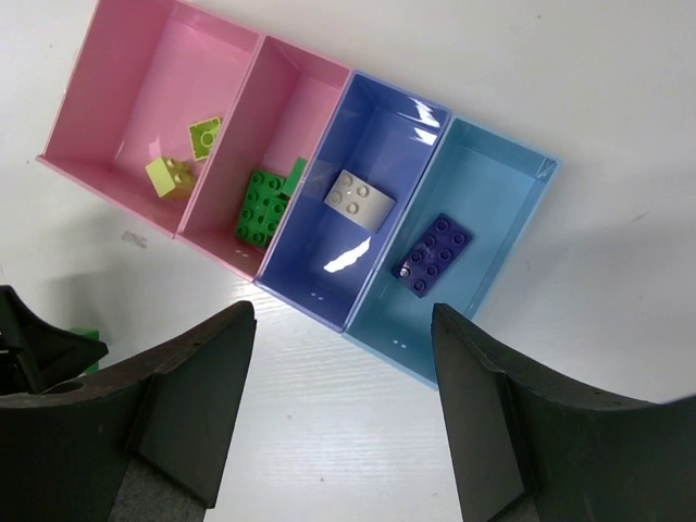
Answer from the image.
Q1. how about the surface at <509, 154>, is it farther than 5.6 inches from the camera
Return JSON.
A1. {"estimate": true}

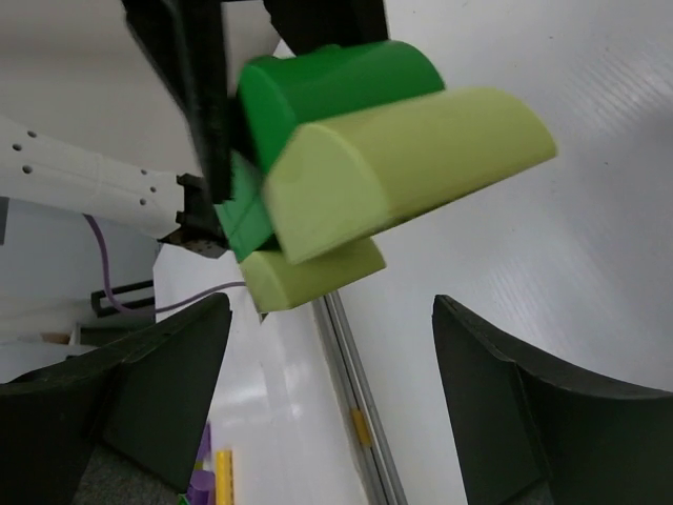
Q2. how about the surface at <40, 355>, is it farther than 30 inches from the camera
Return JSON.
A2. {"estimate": true}

